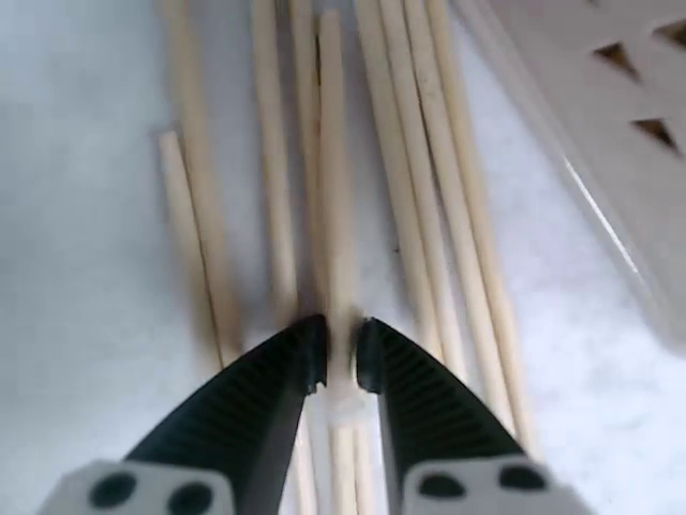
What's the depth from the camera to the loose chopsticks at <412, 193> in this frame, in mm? around 118 millimeters
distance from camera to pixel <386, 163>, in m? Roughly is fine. around 0.12 meters
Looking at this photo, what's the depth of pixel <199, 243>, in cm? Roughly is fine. around 12 centimeters
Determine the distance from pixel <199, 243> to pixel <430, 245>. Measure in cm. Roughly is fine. around 6 centimeters
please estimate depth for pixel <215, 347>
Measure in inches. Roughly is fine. around 5 inches
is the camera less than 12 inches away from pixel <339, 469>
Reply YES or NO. YES
